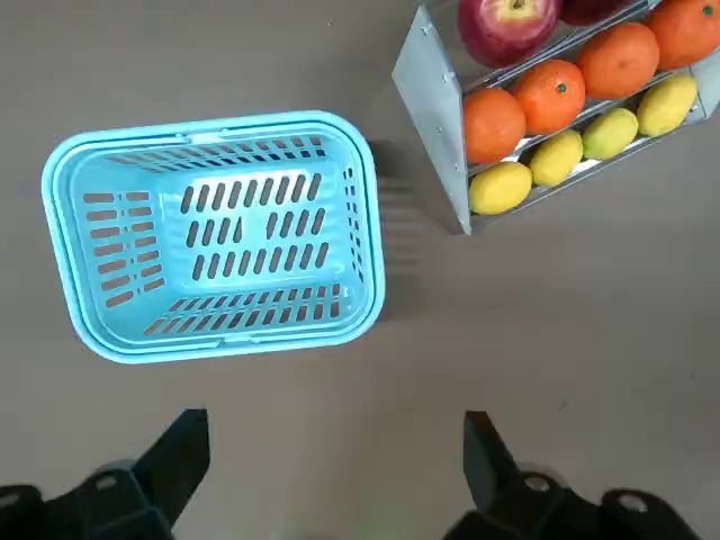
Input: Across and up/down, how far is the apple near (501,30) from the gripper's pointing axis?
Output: 11.3 cm right / 21.6 cm up.
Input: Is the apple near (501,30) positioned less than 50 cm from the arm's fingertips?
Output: Yes.
